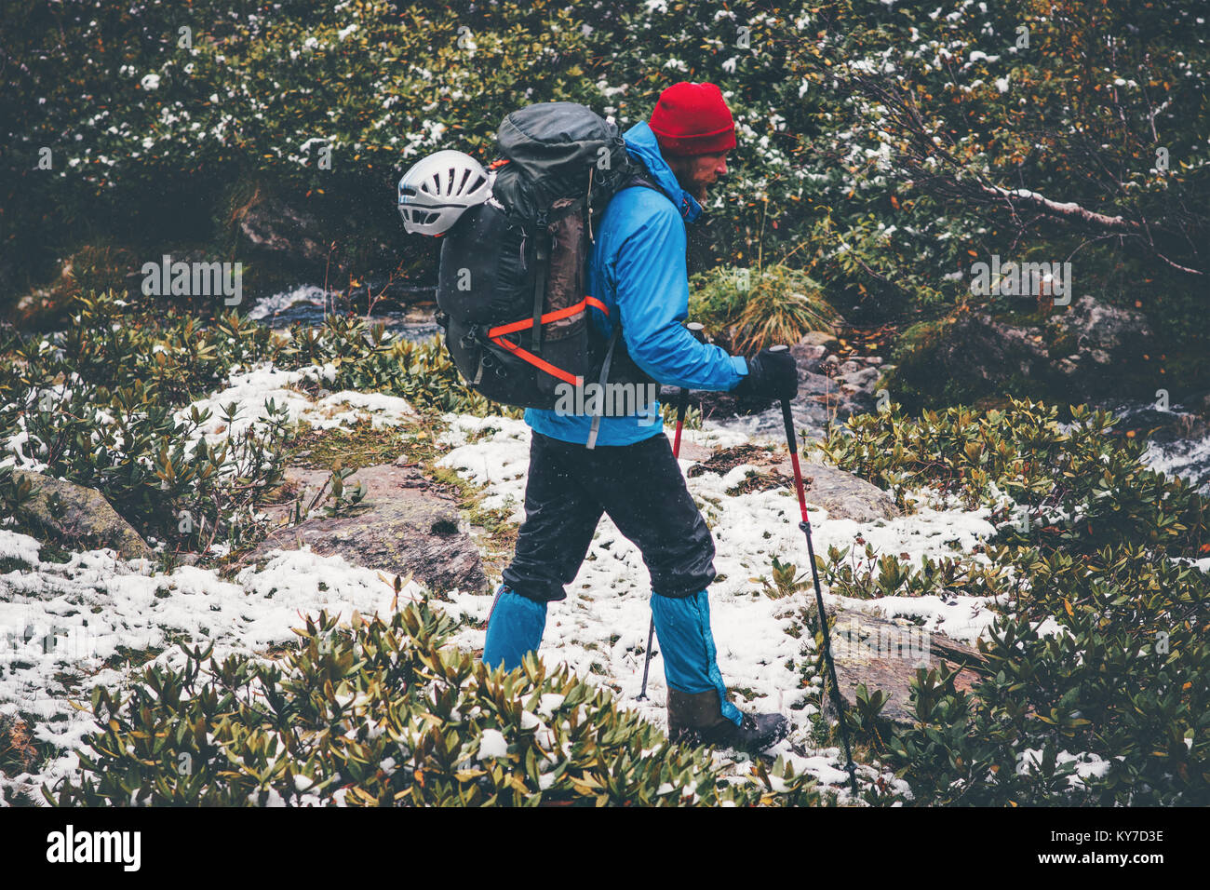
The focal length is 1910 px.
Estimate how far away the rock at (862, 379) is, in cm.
1879.7
